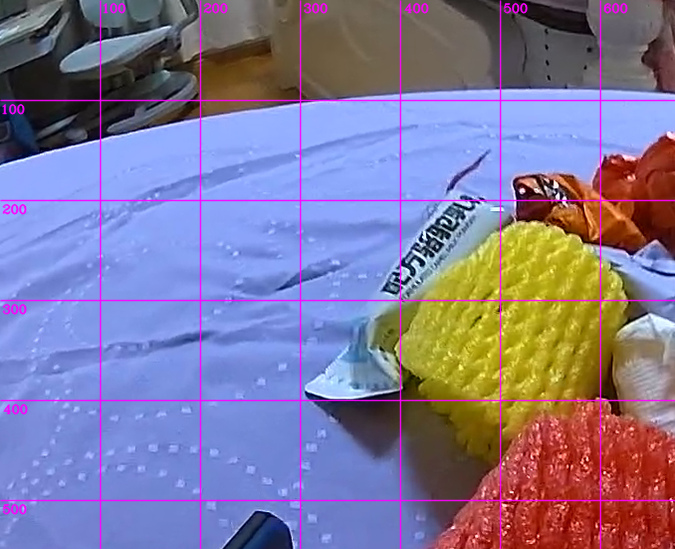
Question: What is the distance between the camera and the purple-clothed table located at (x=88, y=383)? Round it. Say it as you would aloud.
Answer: twenty-five centimetres

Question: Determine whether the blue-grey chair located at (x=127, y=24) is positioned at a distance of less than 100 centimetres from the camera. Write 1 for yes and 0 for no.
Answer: 0

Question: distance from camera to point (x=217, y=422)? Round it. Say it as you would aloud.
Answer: twenty-two centimetres

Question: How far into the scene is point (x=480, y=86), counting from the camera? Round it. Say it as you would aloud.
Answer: ninety-eight centimetres

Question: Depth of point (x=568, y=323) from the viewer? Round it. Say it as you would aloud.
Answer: sixteen centimetres

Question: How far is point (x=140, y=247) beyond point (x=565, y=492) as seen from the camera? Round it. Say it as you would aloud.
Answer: twenty-three centimetres

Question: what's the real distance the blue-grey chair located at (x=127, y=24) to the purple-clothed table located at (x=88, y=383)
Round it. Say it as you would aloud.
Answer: two hundred forty-four centimetres

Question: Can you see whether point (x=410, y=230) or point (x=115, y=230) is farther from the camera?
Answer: point (x=115, y=230)

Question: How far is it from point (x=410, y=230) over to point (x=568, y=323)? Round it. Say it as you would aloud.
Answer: fifteen centimetres

